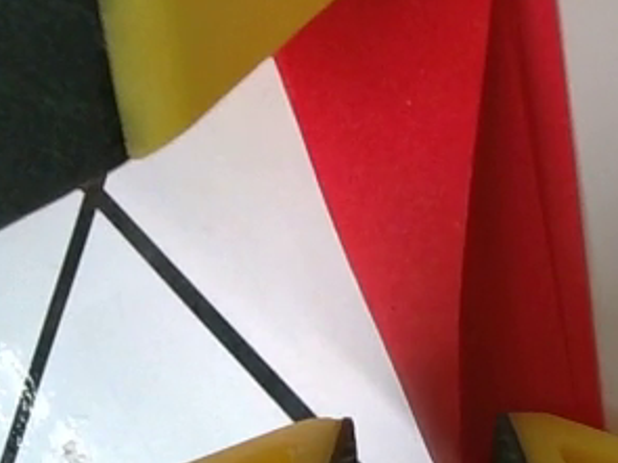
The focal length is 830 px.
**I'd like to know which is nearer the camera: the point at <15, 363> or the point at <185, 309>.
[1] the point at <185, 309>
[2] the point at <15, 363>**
[1] the point at <185, 309>

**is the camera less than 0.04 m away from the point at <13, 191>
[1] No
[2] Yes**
[1] No

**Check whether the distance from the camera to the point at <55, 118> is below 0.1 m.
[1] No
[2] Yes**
[2] Yes

